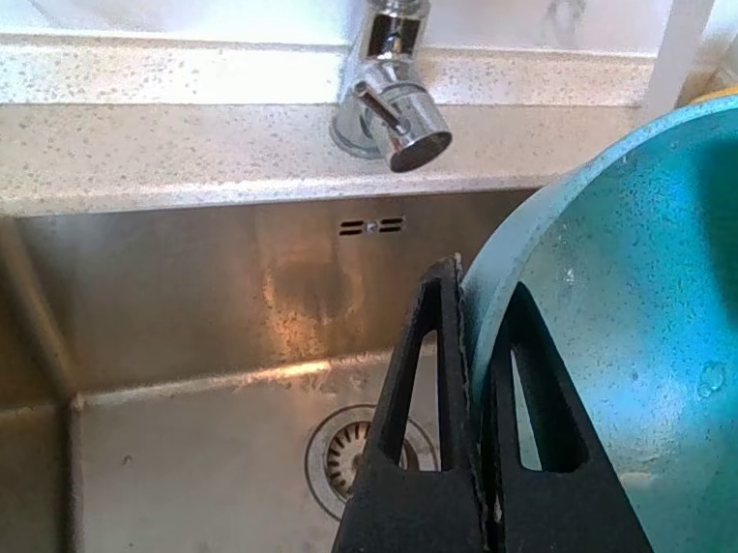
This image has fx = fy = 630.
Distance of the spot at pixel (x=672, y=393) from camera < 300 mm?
yep
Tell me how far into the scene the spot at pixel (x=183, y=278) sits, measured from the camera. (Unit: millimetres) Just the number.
456
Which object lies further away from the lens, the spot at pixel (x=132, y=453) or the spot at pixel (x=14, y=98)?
spot at pixel (x=132, y=453)
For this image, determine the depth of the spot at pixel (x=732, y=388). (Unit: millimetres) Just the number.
177
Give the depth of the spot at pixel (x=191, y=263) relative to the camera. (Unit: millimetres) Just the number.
446
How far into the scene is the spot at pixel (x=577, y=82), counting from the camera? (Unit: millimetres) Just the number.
549
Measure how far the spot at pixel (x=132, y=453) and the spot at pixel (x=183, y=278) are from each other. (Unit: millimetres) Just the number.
166
